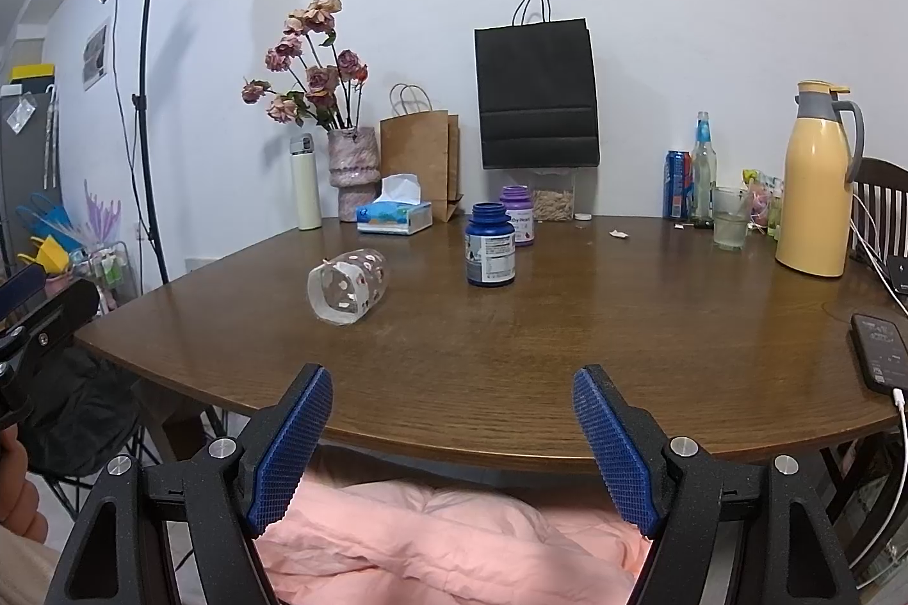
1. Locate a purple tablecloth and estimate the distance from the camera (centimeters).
not in the image
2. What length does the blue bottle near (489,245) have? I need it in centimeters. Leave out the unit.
10.5
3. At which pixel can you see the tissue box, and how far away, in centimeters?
(393,216), 79.4 cm
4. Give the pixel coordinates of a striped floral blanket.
no striped floral blanket visible
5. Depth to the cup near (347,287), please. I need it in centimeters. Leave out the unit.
40.0
